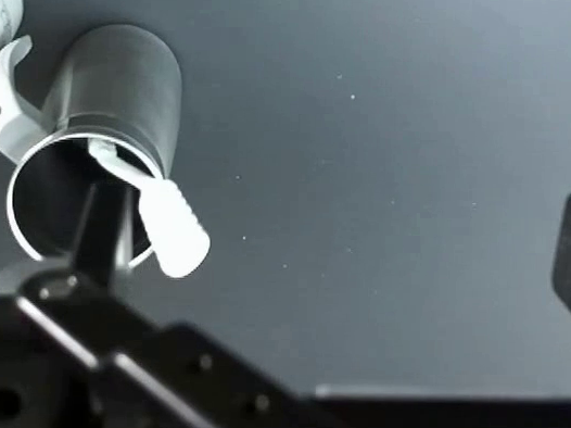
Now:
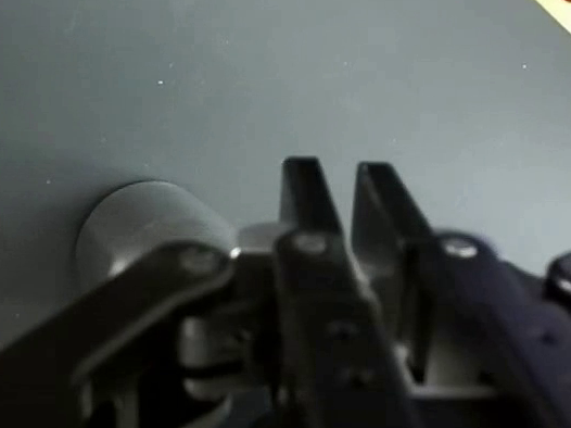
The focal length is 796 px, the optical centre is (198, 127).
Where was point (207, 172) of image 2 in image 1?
[273, 69]
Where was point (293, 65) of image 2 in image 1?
[372, 0]
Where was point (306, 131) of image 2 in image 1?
[368, 59]
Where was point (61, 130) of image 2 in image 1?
[162, 5]
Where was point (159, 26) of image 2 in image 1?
out of view
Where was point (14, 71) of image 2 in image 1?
out of view
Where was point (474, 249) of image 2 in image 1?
on the gripper
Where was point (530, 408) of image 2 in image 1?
on the gripper
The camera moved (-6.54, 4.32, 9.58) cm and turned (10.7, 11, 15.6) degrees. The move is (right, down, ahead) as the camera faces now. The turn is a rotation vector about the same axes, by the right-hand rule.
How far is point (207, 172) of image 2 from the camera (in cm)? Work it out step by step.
Same point in image 1: (273, 69)
Lens distortion: small
Without the rotation = (273, 69) rotated by (-10.7, -11, -15.6) degrees = (123, 220)
Parallax in x = 123 - 207 = -84 px
Pixels from centre = 123 - 198 = -75 px
Depth = (focal length * move right - pixels from centre * move ahead) / parallax = (796 * (-6.54) - (-75) * 9.58) / (-84) = (-5205.84 - (-718.5)) / (-84) = -4487.34 / (-84) = 53.4 cm
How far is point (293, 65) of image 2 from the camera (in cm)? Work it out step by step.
Same point in image 1: (372, 0)
Lens distortion: small
Without the rotation = (372, 0) rotated by (-10.7, -11, -15.6) degrees = (197, 129)
Parallax in x = 197 - 293 = -96 px
Pixels from centre = 197 - 198 = -1 px
Depth = (focal length * move right - pixels from centre * move ahead) / parallax = (796 * (-6.54) - (-1) * 9.58) / (-96) = (-5205.84 - (-9.58)) / (-96) = -5196.26 / (-96) = 54.1 cm
